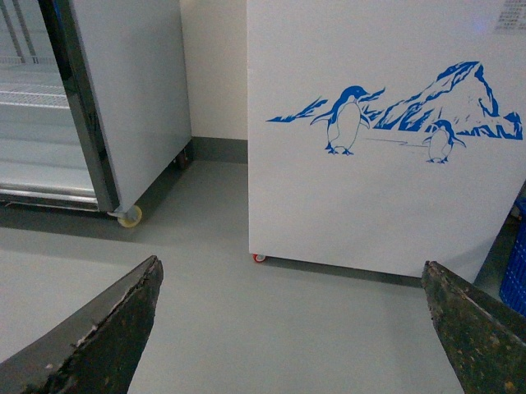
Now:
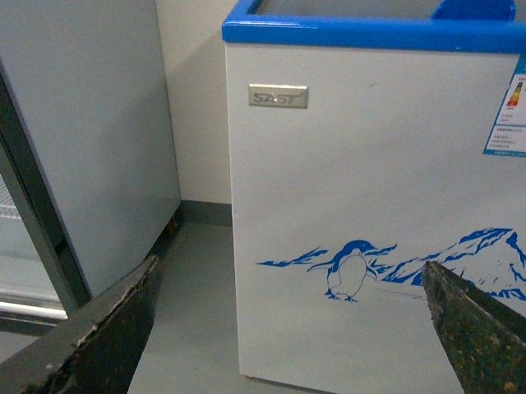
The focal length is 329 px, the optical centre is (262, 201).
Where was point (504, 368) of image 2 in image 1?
on the gripper
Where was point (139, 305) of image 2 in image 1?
on the gripper
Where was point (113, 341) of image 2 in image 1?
on the gripper
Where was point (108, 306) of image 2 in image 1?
on the gripper
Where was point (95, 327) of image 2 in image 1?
on the gripper
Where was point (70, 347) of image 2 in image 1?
on the gripper
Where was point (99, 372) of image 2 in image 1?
on the gripper
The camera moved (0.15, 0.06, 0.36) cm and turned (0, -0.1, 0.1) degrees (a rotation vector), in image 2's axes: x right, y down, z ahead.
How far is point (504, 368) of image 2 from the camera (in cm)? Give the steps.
Same point in image 1: it moves with the camera, so can't triangulate
Depth by eye ≈ 7.1 cm
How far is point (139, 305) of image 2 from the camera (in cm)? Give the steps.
Same point in image 1: it moves with the camera, so can't triangulate
Depth by eye ≈ 8.4 cm
